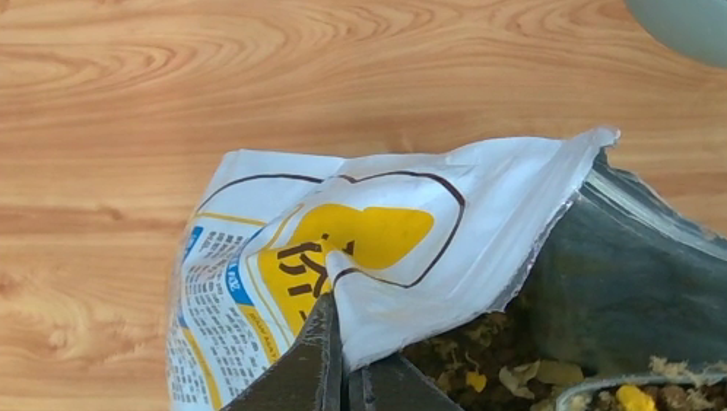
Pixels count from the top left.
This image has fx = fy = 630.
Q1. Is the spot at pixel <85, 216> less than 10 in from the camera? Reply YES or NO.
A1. NO

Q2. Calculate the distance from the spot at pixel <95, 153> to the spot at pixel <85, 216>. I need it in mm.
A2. 47 mm

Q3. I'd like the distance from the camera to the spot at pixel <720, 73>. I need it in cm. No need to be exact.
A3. 38 cm

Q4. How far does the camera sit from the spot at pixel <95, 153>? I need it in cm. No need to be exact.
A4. 46 cm

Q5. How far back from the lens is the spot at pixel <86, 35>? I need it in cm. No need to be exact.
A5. 47 cm

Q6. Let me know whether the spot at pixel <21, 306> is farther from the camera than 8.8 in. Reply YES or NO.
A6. YES

